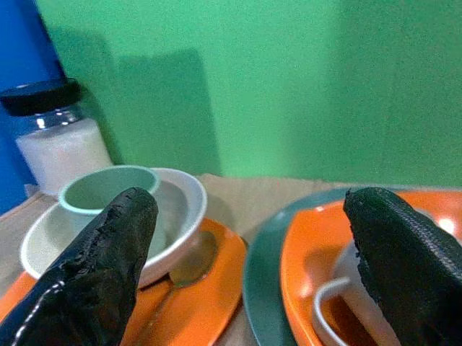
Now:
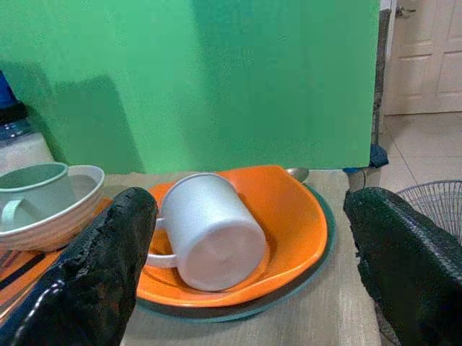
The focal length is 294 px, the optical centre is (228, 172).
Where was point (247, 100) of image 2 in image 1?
[389, 90]
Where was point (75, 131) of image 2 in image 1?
[138, 119]
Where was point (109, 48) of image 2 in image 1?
[201, 12]
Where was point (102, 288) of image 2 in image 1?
on the gripper
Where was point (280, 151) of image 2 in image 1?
[417, 159]
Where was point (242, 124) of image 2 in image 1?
[371, 121]
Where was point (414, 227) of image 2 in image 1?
on the gripper
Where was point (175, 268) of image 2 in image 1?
out of view
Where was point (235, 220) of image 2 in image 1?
out of view
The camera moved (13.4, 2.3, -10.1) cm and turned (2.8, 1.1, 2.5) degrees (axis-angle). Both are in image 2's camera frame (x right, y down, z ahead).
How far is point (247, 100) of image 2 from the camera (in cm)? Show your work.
Match in image 1: (389, 90)
Lens distortion: small
Without the rotation = (389, 90) rotated by (-2.8, -1.1, -2.5) degrees = (376, 99)
Shift in x = 376 - 247 = 129 px
Pixels from centre = 376 - 228 = 148 px
Depth = (focal length · move right - pixels from centre · move ahead) / shift = (294 · 13.4 - 148 · (-10.1)) / 129 = (3939.6 - (-1494.8)) / 129 = 5434.4 / 129 = 42.1 cm
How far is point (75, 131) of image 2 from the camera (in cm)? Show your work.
Match in image 1: (138, 119)
Lens distortion: small
Without the rotation = (138, 119) rotated by (-2.8, -1.1, -2.5) degrees = (131, 138)
Shift in x = 131 - 75 = 56 px
Pixels from centre = 131 - 228 = -97 px
Depth = (focal length · move right - pixels from centre · move ahead) / shift = (294 · 13.4 - (-97) · (-10.1)) / 56 = (3939.6 - 979.7) / 56 = 2959.9 / 56 = 52.9 cm
